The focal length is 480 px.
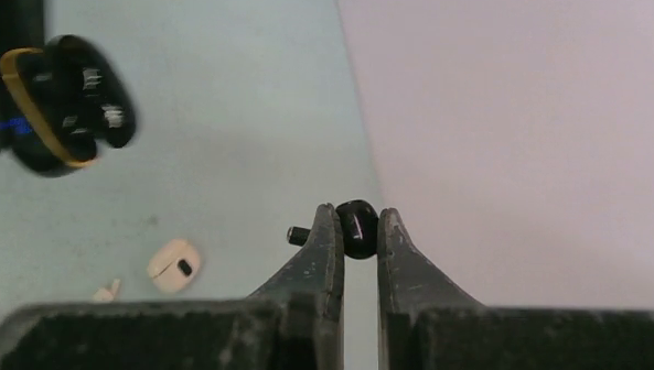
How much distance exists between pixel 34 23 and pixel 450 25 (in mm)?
703

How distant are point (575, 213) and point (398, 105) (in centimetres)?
35.0

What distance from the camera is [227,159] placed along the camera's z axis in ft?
1.956

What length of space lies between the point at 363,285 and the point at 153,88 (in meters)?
0.410

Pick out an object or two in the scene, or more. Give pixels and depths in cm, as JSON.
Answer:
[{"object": "black earbud", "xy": [357, 229], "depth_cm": 13.8}]

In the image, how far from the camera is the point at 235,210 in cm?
58.4

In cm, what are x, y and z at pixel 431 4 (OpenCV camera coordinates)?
(18.6, -31.9, 81.1)

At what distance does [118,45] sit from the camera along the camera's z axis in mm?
523

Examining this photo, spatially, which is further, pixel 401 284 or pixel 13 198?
pixel 13 198

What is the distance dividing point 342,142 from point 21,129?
0.622 metres

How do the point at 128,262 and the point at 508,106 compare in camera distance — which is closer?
the point at 128,262

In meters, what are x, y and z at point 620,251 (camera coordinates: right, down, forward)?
(0.388, 0.089, 0.601)

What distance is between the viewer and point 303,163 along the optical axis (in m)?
0.708

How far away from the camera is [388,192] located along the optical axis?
0.844 meters

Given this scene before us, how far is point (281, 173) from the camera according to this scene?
0.664m

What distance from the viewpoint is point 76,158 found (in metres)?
0.201

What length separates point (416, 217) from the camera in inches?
31.70

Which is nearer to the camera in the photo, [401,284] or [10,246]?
[401,284]
